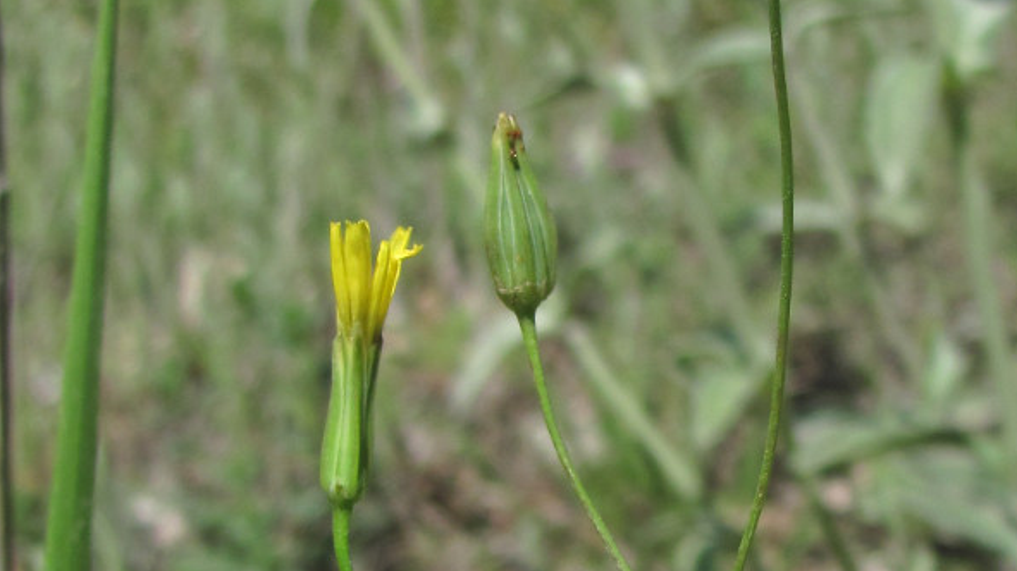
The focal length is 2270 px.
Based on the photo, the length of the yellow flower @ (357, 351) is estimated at 1.4 cm.
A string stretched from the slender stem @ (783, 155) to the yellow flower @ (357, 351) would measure 2.5 cm.
